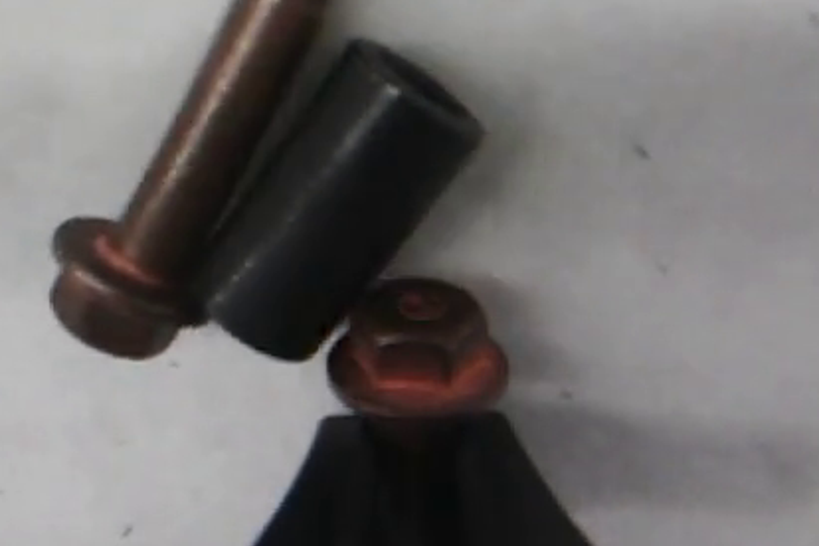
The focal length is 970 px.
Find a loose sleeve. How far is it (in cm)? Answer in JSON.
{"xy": [339, 200], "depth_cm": 10.1}
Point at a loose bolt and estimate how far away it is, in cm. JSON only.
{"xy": [230, 91], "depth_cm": 10.5}
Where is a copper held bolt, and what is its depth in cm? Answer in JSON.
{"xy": [418, 351], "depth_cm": 10.4}
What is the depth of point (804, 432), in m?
0.13
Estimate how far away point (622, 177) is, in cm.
11.7
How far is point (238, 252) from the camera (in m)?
0.11
